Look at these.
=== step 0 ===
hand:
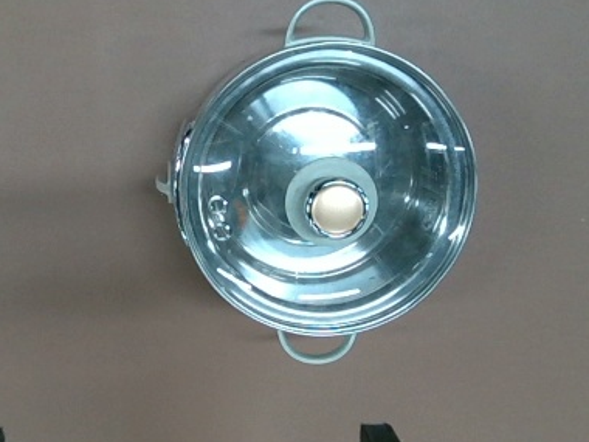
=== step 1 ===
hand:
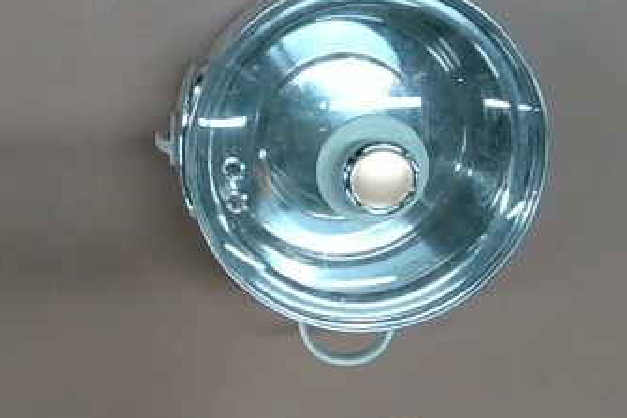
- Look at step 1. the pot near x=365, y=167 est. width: 0.24 m
